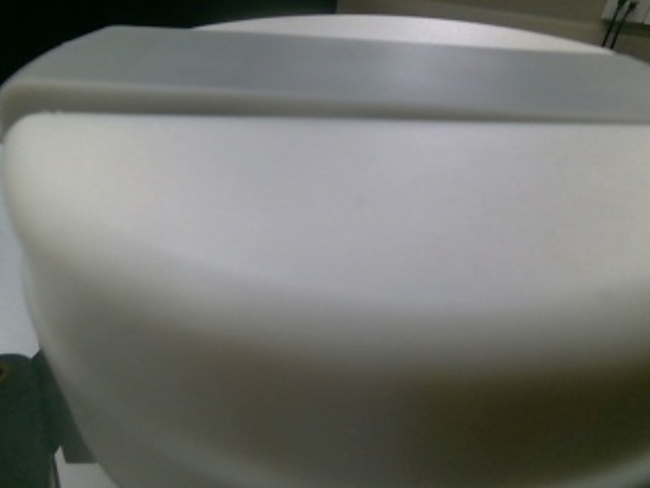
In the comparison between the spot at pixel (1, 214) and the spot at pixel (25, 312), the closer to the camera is the spot at pixel (25, 312).
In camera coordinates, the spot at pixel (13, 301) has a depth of 17.6 centimetres.
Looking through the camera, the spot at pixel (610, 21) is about 108.3 centimetres away.
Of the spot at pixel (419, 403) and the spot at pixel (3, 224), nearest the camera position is the spot at pixel (419, 403).
